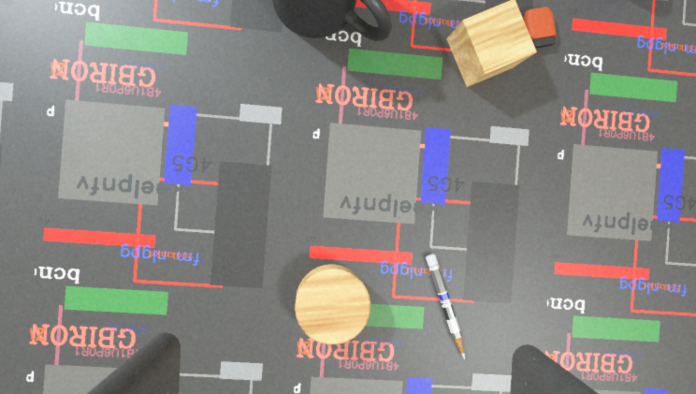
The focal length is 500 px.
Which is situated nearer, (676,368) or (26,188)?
(26,188)

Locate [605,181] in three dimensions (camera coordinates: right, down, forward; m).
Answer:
(0.220, -0.014, 0.428)

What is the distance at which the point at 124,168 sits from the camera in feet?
1.298

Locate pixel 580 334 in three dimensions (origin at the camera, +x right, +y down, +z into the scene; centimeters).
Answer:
(19.8, 11.7, 42.5)

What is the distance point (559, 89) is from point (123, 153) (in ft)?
1.190

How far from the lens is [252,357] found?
402 mm

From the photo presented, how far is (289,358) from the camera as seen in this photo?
1.328 feet

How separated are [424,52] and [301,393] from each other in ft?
0.975

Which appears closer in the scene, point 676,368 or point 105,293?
point 105,293

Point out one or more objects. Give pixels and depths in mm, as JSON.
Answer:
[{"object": "cylinder", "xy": [332, 304], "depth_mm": 377}, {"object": "pencil", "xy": [445, 301], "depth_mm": 408}, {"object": "mug", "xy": [327, 7], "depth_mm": 346}, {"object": "plug", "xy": [541, 26], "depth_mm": 413}, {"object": "cube", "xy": [490, 42], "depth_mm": 376}]

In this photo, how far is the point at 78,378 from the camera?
391 mm

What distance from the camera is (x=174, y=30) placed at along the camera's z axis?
1.311ft

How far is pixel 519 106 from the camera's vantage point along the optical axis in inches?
16.63

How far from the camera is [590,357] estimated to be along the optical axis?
42.6cm

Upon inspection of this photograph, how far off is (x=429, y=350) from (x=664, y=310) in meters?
0.209

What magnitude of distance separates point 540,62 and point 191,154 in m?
0.300

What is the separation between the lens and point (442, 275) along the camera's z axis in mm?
416
